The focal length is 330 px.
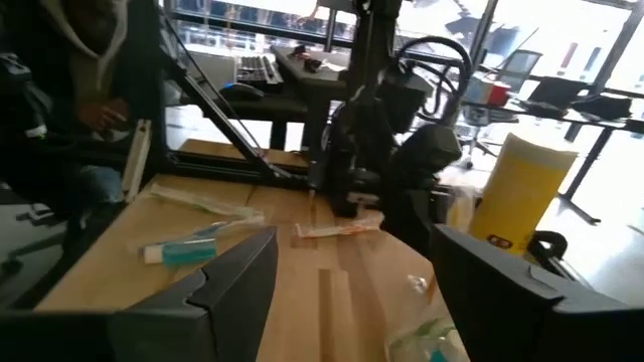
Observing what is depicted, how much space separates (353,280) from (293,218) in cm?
16.4

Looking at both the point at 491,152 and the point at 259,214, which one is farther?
the point at 491,152

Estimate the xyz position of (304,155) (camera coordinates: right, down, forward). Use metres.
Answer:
(-0.060, -0.062, 0.804)

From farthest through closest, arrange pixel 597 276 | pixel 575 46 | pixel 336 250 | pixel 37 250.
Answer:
pixel 575 46
pixel 597 276
pixel 37 250
pixel 336 250

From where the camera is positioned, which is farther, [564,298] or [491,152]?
[491,152]

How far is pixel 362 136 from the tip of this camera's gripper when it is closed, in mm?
321

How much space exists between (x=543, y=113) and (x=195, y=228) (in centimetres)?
256.5

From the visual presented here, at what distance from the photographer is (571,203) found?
9.136ft

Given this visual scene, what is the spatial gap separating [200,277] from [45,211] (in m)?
1.355

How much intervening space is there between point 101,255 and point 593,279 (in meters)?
2.398

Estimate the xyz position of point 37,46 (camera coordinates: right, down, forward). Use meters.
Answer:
(-0.848, -0.389, 0.939)

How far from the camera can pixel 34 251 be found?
4.547 ft

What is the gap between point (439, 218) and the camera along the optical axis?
0.343 metres

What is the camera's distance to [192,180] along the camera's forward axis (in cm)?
62.6

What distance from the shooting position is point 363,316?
1.369ft

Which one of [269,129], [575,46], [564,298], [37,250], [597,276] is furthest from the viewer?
[575,46]

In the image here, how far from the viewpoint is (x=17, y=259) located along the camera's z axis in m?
1.330

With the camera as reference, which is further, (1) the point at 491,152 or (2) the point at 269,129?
(1) the point at 491,152

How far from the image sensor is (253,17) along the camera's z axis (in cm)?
319.0

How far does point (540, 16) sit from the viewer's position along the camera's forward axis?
3070 mm

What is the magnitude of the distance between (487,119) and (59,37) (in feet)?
9.252

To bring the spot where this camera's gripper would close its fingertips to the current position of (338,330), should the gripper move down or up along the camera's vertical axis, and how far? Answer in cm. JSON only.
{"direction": "down", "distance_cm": 16.3}

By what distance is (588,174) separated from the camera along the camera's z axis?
3005 millimetres

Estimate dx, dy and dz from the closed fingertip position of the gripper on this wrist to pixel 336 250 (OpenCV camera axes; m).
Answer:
(0.002, 0.094, 0.412)

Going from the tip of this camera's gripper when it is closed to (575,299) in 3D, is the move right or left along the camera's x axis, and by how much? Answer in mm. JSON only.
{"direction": "right", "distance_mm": 35}

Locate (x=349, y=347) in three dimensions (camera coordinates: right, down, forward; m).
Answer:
(0.024, 0.193, 0.375)

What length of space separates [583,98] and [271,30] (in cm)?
278.1
